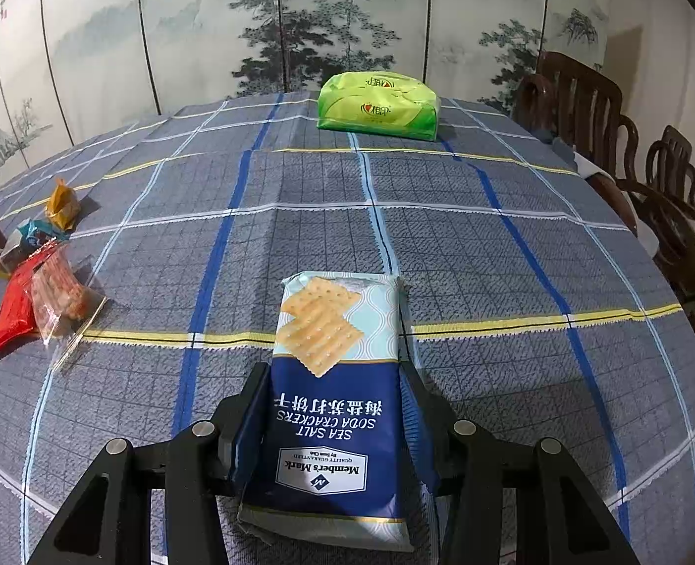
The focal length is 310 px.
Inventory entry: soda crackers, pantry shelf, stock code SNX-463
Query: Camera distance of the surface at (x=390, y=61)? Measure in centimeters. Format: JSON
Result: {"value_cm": 84.7}
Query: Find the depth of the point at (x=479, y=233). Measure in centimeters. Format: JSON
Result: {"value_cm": 19.6}
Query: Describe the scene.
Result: A black gripper is positioned around a blue and white packet on a table with a grey plaid cloth. A green pack sits toward the far side, and several small wrapped items lie on the left. Behind the table are panels painted with trees, with dark wooden chairs to the right.
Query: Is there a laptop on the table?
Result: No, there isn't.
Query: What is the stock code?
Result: SNX-463
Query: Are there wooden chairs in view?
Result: Yes, on the right.
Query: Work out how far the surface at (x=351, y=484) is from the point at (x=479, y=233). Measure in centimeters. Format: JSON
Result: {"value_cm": 17.6}
